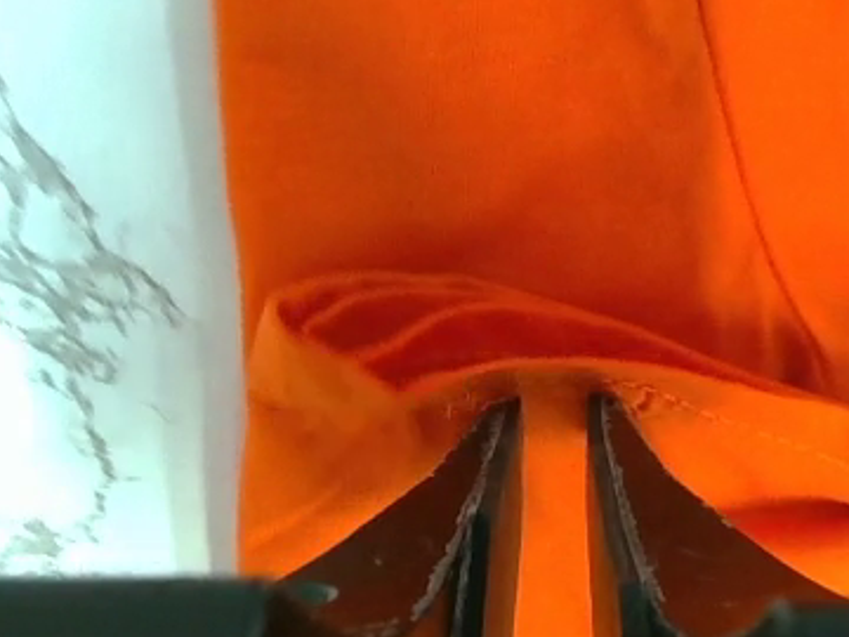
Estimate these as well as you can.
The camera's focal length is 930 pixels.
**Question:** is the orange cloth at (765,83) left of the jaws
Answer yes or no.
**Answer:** no

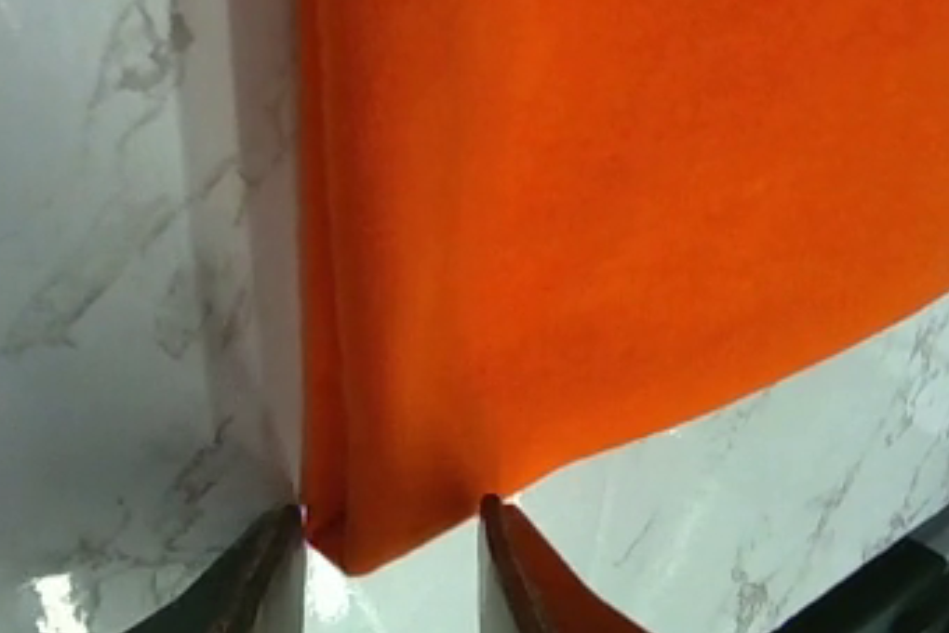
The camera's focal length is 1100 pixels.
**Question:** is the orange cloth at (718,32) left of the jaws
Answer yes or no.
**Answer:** no

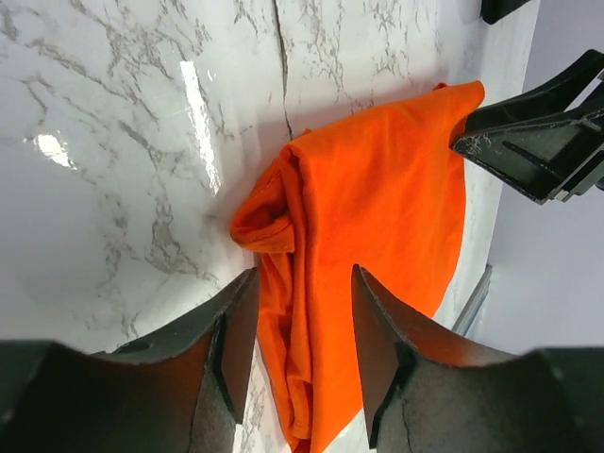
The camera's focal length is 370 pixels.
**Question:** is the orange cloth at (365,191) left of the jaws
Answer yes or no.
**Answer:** no

